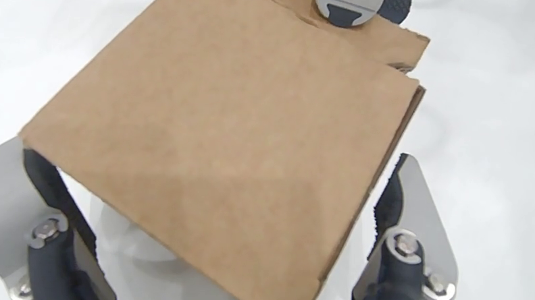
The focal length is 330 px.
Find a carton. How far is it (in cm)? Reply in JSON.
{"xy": [219, 131], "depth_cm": 8.8}
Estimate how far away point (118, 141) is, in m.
0.085
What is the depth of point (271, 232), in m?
0.079
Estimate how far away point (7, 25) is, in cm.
18.6
